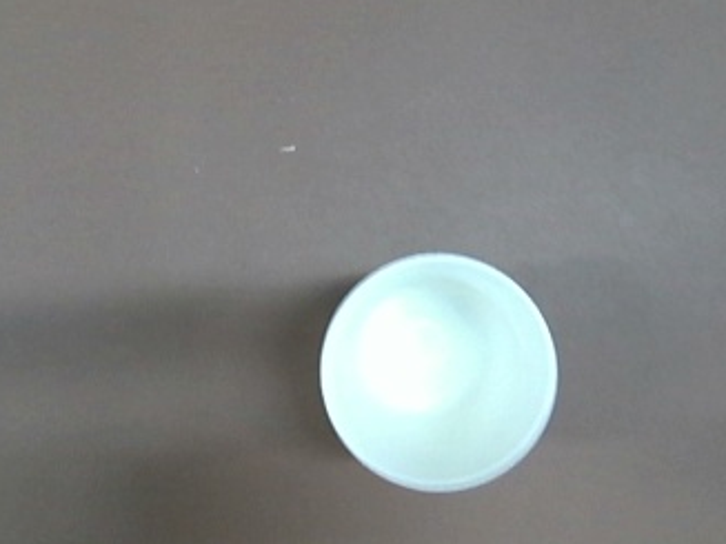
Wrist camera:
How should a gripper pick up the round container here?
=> Grip gently by the rim or sides
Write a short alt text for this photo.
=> A pale, round cup seen from above on a plain grey-brown surface.
What's the distance from my viewpoint to the cup at [440, 369]?
=> 0.345 m.
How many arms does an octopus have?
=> An octopus has eight arms.
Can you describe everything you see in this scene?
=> The camera looks down on a pale, round, open-topped cup with a bright patch inside it. It sits on a plain grey-brown surface, with soft shadows around it. A tiny white speck lies on the surface farther up in the view.
